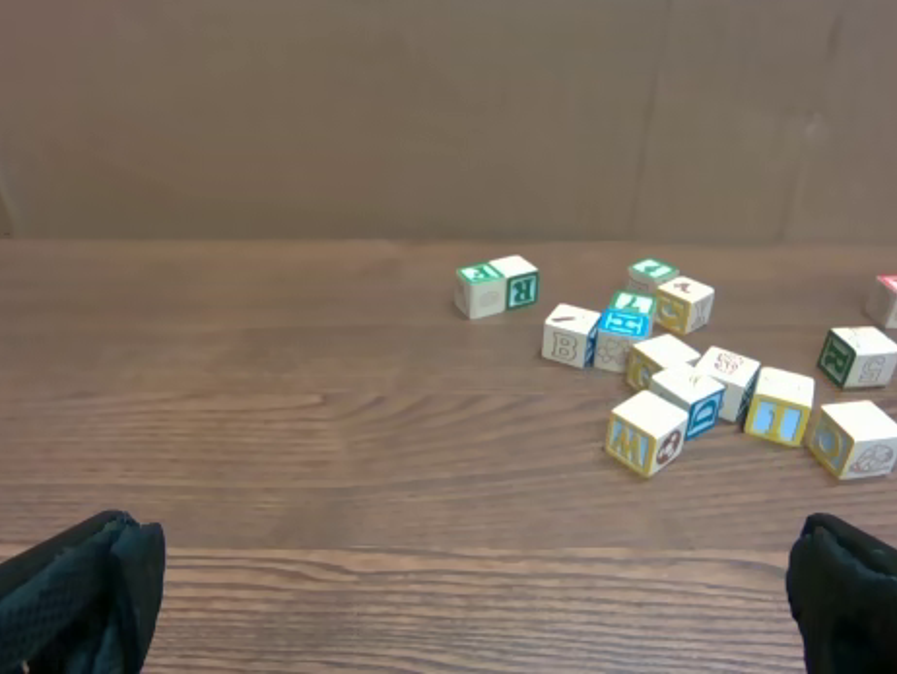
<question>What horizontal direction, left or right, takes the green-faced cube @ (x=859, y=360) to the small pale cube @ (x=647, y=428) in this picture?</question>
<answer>left</answer>
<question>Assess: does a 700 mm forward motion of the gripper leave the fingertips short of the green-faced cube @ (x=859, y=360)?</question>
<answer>no</answer>
